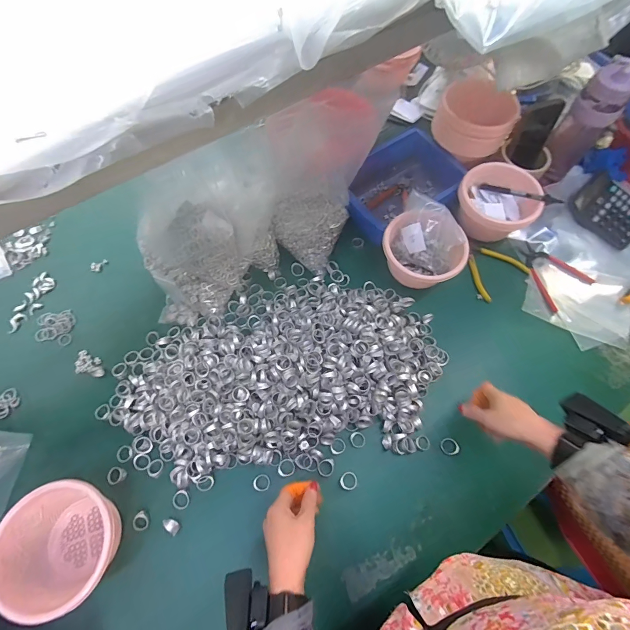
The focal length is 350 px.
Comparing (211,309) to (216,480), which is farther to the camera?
(211,309)

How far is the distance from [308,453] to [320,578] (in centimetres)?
16.8

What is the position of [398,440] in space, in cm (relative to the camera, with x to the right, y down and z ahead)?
(13.5, 20.4, 57.2)

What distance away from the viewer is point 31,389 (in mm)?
617

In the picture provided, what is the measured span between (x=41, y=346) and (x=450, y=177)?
0.890 m

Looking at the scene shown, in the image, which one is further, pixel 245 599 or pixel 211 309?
pixel 211 309

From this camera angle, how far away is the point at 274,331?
635mm

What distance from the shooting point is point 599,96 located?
64.7 cm

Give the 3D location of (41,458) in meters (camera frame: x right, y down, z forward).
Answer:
(-0.444, 0.233, 0.569)

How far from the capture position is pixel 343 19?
0.596 feet

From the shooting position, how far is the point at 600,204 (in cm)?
77.5

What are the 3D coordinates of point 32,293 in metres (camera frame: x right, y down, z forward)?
(-0.550, -0.042, 0.684)

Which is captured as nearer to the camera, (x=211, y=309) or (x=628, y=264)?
(x=211, y=309)

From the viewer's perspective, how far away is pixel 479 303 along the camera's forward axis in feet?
2.335

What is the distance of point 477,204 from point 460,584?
63.8 cm

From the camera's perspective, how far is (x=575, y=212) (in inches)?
30.23

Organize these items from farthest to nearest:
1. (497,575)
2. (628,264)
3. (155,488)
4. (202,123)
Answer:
(628,264) → (155,488) → (497,575) → (202,123)

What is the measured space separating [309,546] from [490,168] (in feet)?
2.522

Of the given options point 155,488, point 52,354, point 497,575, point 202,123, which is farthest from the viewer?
point 52,354

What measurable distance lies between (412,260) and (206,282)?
1.302 feet

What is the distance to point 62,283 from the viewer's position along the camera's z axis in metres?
0.701

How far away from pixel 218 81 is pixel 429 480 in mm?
589

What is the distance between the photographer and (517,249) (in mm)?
755
